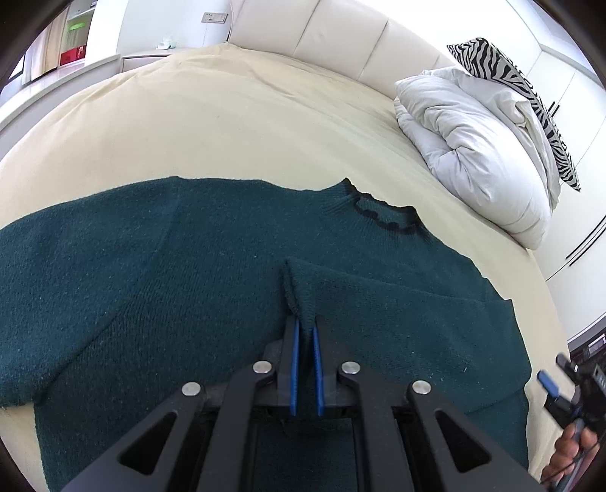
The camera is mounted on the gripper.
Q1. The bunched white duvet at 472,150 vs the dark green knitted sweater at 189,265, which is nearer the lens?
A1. the dark green knitted sweater

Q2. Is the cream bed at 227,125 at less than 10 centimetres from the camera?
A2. Nope.

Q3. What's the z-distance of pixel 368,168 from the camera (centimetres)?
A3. Somewhere near 29.7 centimetres.

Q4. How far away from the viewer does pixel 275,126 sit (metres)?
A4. I'd estimate 0.266 metres.

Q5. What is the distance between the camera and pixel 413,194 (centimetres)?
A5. It's 31.3 centimetres away.

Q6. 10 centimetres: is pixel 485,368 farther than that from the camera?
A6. Yep.

